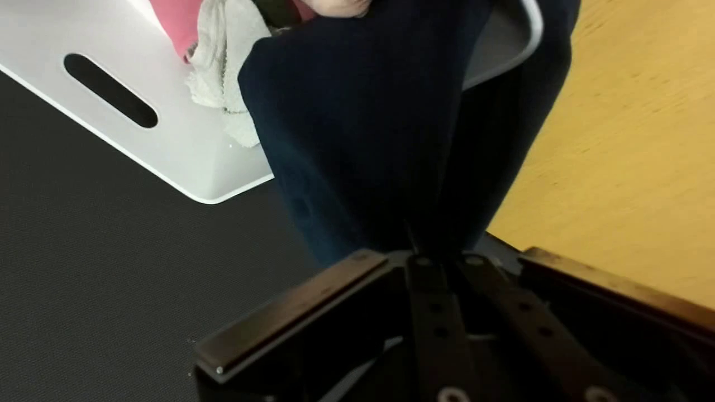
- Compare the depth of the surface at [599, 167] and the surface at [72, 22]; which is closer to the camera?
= surface at [72, 22]
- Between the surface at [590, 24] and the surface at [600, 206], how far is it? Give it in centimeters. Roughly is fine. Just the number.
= 30
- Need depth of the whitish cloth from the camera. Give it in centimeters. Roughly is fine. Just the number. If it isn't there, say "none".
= 39
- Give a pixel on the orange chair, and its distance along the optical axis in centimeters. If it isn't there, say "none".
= none
